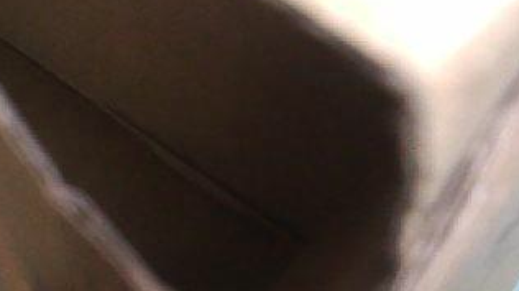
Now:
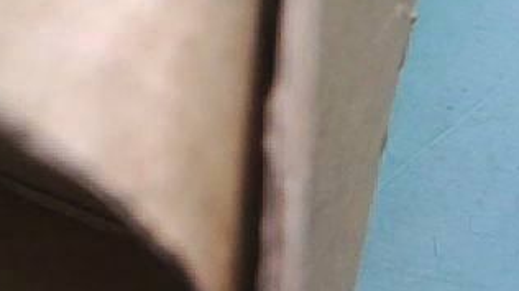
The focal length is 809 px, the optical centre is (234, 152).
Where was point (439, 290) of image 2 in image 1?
out of view
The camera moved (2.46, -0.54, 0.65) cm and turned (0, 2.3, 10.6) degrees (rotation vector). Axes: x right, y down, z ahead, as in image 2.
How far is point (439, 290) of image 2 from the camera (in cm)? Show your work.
In image 1: out of view, so can't triangulate
Depth by eye ~ 24.6 cm
